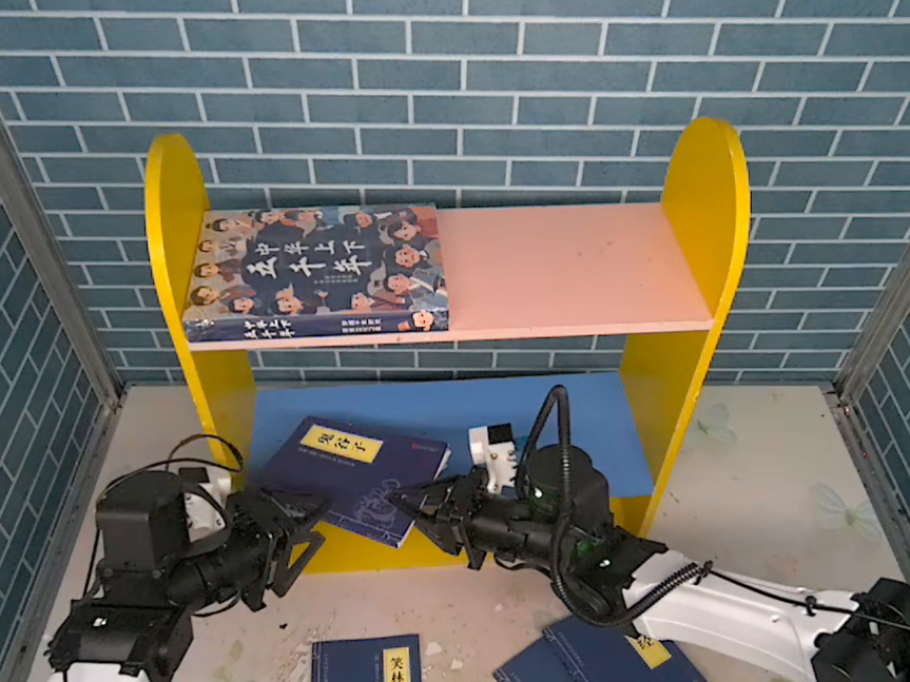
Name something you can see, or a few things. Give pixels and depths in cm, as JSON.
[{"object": "colourful illustrated history book", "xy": [259, 274], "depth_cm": 73.1}, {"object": "navy book under", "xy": [541, 678], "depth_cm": 92.1}]
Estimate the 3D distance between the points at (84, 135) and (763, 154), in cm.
85.5
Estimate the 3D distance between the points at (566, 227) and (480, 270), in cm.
11.8
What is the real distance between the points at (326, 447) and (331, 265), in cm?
21.7
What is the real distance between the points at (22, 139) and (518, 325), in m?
0.70
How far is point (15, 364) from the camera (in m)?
1.04
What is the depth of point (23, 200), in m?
1.00
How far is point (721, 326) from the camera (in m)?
0.74
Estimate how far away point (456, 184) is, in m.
1.01
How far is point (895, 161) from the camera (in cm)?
99.4
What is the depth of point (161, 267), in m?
0.66
